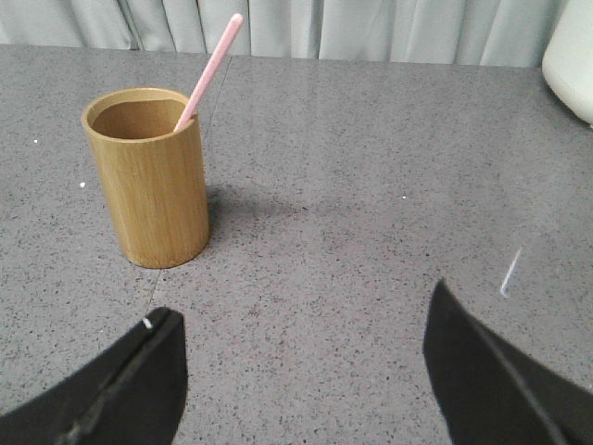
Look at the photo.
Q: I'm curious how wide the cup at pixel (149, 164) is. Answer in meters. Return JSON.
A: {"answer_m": 0.079}
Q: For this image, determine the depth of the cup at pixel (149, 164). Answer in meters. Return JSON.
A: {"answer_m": 0.326}
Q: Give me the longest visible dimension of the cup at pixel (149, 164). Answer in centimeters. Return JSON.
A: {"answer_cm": 15.1}
